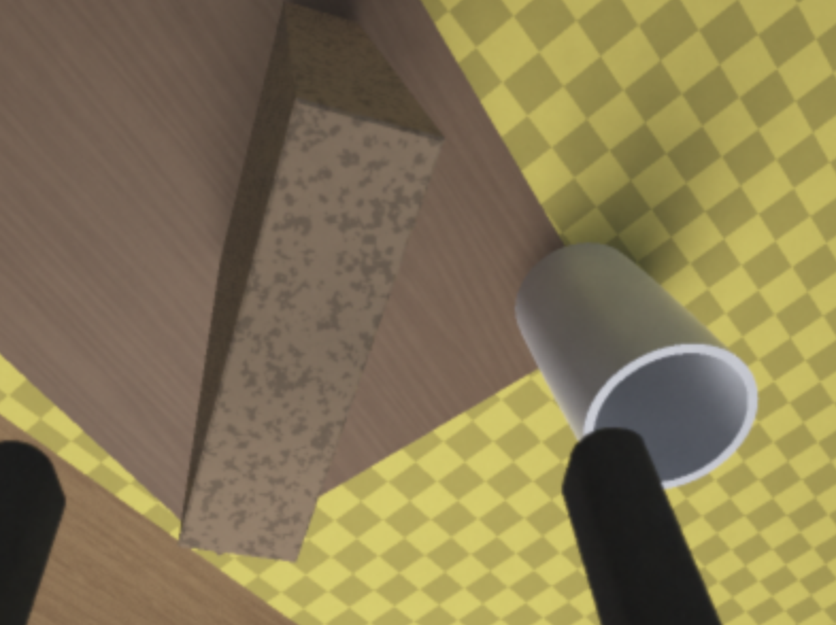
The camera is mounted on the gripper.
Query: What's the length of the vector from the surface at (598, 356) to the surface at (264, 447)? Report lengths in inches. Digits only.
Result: 6.4
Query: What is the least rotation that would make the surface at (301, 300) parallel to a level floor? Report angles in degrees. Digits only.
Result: 0
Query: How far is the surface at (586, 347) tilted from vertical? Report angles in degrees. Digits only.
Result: 1
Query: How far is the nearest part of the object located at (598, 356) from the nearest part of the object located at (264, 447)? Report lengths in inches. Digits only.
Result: 4.5
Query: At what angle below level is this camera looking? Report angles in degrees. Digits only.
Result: 59
